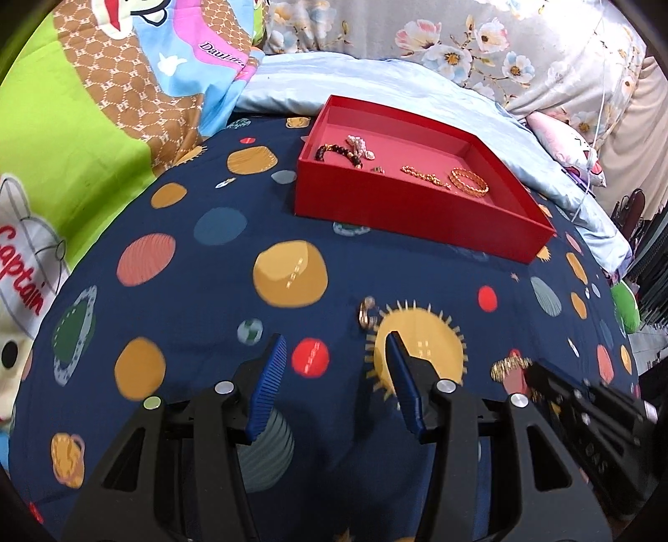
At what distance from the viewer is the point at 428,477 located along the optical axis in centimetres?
9.4

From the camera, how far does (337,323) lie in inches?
5.72

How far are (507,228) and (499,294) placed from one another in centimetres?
5.7

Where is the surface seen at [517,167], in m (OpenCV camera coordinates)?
(0.339, -0.192, 0.357)

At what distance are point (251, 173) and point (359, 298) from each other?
164mm

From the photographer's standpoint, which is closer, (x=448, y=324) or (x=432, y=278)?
(x=448, y=324)

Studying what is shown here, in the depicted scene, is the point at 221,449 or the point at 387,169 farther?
the point at 387,169

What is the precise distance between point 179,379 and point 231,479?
0.086 meters

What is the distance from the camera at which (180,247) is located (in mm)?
160

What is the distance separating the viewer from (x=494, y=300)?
0.175m

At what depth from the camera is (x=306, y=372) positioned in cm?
12.4

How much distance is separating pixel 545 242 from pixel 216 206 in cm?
30.4

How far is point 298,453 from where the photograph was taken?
9.7 cm

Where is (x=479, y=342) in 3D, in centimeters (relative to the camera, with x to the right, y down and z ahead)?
(9.9, 4.9, 15.1)

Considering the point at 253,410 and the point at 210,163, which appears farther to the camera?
the point at 210,163

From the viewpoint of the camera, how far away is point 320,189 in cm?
17.5

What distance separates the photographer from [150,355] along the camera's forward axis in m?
0.109

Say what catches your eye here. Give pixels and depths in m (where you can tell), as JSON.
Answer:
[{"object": "small gold ring", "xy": [363, 315]}, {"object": "dark bead bracelet", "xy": [338, 149]}, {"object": "bright monkey-print quilt", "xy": [83, 125]}, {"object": "gold bangle", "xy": [469, 181]}, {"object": "red tray", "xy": [417, 213], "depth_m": 0.183}]
